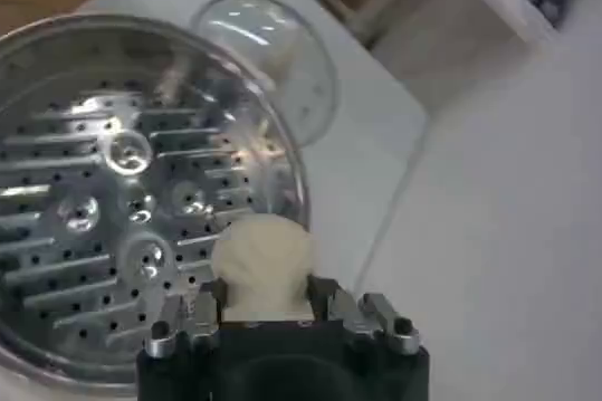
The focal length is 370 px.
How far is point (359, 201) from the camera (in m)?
0.642
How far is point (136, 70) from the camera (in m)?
0.369
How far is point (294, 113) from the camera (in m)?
0.615
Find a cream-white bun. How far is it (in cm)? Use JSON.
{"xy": [261, 264], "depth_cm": 18.2}
